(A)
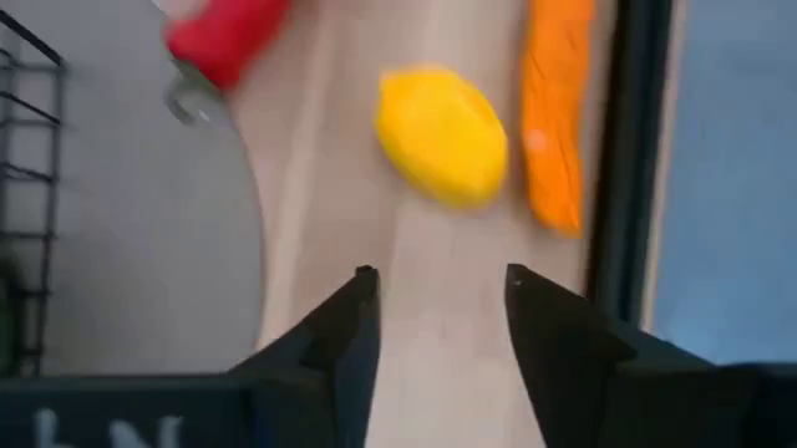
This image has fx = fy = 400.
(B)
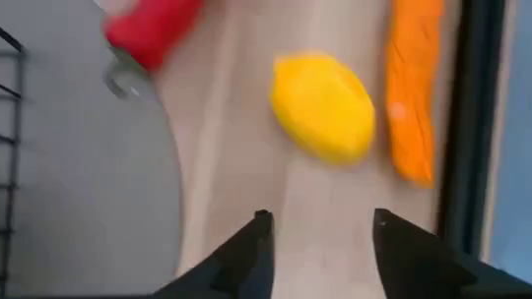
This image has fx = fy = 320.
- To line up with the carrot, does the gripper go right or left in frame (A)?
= right
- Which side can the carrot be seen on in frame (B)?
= right
